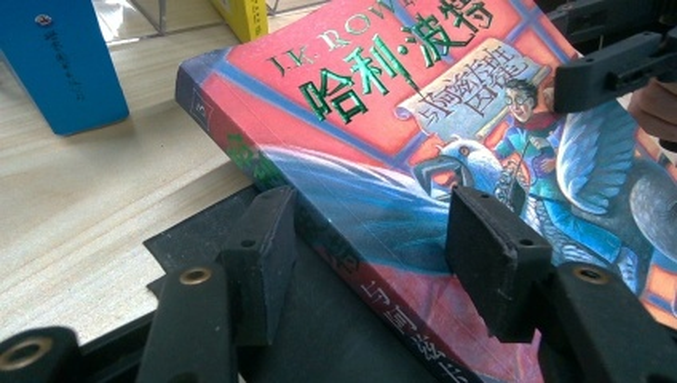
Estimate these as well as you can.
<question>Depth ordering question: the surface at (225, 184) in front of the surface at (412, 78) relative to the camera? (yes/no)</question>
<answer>No</answer>
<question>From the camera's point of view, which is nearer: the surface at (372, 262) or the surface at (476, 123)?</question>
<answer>surface at (372, 262)</answer>
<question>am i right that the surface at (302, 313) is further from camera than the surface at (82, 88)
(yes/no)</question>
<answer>No</answer>
